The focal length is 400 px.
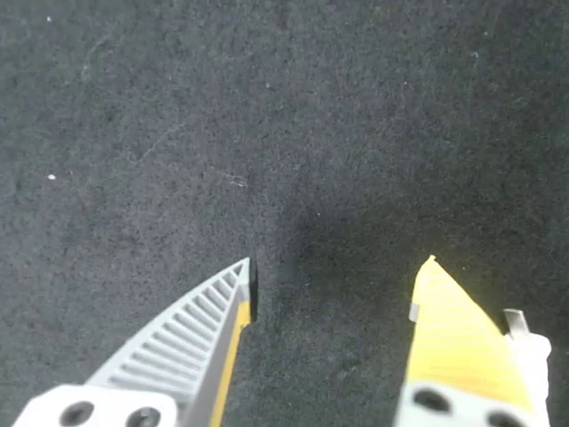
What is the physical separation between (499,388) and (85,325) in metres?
0.14

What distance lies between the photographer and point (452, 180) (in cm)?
14.1

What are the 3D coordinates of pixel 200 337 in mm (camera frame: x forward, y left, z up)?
(93, 17, -30)

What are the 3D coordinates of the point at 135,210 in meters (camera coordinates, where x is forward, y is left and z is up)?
(0.144, 0.050, -0.001)

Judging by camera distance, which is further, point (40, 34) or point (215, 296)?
point (40, 34)

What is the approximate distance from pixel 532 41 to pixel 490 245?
70 mm

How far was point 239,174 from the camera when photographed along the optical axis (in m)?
0.14

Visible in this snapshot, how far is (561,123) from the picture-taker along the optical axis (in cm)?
13.8

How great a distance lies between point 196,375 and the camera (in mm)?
82

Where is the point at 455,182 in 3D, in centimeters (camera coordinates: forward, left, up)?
(14.1, -6.3, 0.9)

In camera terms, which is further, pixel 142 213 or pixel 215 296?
pixel 142 213

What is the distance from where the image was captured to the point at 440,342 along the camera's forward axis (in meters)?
0.09

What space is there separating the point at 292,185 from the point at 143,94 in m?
0.06

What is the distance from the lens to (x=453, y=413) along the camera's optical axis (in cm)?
6.8

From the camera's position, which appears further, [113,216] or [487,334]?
[113,216]

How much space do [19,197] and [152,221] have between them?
4.8 centimetres

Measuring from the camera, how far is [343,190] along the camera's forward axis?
142mm

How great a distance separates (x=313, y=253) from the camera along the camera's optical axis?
145 mm

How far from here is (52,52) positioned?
13.8 centimetres

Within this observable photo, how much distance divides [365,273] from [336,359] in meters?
0.03
